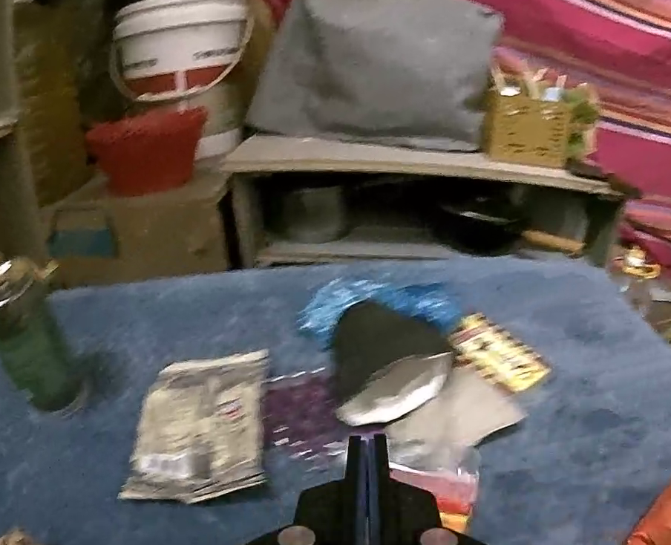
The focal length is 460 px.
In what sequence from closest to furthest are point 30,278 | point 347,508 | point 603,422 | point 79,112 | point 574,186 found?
point 347,508
point 30,278
point 603,422
point 574,186
point 79,112

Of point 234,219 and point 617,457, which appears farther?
point 234,219

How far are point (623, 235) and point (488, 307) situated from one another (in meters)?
1.094

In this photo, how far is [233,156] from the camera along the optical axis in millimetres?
801

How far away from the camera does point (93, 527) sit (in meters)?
0.226

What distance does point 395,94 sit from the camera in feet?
2.622

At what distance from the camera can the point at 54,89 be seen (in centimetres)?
74.5

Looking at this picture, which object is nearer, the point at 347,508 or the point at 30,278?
the point at 347,508

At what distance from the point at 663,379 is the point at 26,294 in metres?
0.508

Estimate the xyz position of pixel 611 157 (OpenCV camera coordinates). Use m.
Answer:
(0.788, -0.361, 1.134)

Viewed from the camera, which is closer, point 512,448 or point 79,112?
point 512,448

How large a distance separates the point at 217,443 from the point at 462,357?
19.4 cm

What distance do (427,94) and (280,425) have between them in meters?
0.677

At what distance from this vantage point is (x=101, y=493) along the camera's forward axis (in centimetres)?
25.0

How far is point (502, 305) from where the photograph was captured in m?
0.431

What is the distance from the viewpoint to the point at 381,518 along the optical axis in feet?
0.271

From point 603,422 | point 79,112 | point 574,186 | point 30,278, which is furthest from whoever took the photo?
point 79,112

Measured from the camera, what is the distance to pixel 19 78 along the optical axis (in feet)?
2.092

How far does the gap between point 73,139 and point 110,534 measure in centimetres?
85.4

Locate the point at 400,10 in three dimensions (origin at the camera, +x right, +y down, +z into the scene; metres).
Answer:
(0.108, -0.485, 0.737)

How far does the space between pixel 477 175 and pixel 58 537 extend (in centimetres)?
75.1

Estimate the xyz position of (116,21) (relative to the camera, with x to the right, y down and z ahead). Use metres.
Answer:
(-0.476, -0.559, 0.806)

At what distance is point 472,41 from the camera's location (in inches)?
28.83
